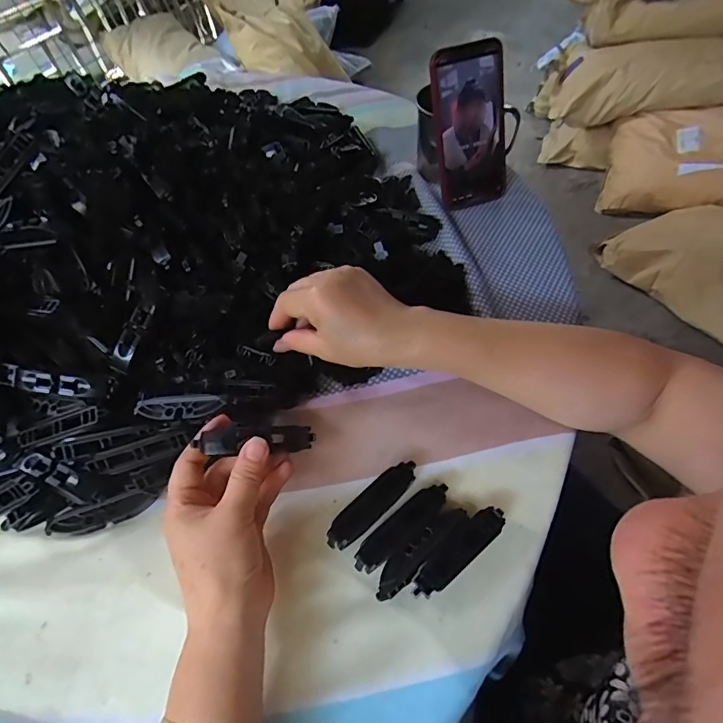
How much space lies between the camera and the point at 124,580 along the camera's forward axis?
34.0 centimetres

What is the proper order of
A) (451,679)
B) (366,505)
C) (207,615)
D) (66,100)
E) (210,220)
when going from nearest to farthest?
(207,615) < (451,679) < (366,505) < (210,220) < (66,100)

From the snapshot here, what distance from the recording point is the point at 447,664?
0.963ft

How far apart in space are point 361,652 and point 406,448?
14.4cm

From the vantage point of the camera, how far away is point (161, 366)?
39.5 cm

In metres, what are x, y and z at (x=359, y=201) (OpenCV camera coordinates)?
(-0.002, -0.173, 0.520)

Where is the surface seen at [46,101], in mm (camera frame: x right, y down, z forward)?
(-329, -272, 503)

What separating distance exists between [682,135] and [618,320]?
0.73m

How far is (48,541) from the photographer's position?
363 millimetres

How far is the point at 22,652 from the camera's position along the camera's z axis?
0.32m

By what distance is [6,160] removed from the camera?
410 mm

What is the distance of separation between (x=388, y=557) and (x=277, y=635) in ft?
0.28

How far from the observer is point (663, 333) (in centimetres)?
145.7

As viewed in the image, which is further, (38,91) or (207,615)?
(38,91)

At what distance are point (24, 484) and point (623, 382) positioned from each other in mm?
439

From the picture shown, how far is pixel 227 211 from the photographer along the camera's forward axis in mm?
456

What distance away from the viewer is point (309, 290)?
349mm

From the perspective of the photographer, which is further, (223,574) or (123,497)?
(123,497)

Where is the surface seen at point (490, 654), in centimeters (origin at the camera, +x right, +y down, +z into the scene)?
(8.0, 18.0, 29.7)

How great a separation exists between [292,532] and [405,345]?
158 mm

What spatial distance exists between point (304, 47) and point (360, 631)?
7.776ft

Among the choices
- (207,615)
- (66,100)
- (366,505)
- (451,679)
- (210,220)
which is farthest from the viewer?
(66,100)
